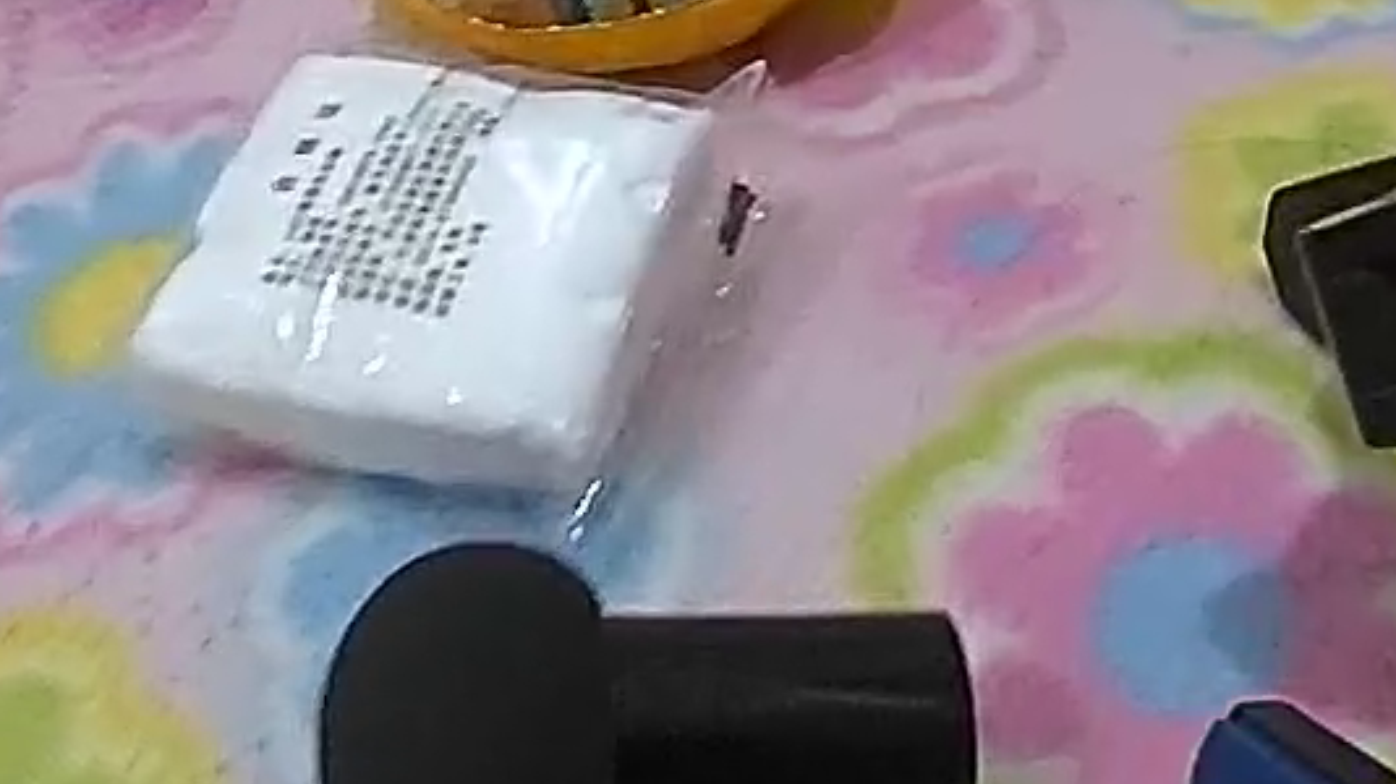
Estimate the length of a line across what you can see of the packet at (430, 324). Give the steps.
Real size ≈ 4.9 cm
Endpoints: (392, 473), (496, 73)
Apparent size = √((496 − 392)² + (473 − 73)²) = 413 px
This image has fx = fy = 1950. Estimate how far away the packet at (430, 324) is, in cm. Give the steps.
Depth = focal length × real size / apparent size = 1950 × 4.9 / 413 = 23.1 cm
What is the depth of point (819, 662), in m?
0.162
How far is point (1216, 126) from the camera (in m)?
0.244
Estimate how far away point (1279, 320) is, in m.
0.212
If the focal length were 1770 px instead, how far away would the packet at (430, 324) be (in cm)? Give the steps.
Depth = focal length × real size / apparent size = 1770 × 4.9 / 413 = 21.0 cm
